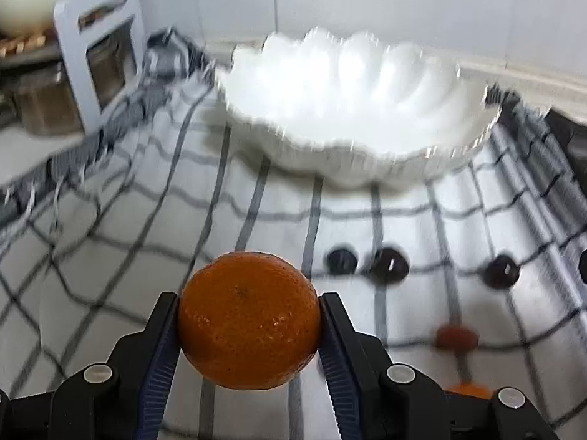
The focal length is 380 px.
### Sliding the camera sideways to get the checked cloth at pixel (65, 279) out of the shot quickest, which way should it move, right or left?
right

### Would a person facing the camera need to reach to their right to get the checked cloth at pixel (65, 279)?
yes

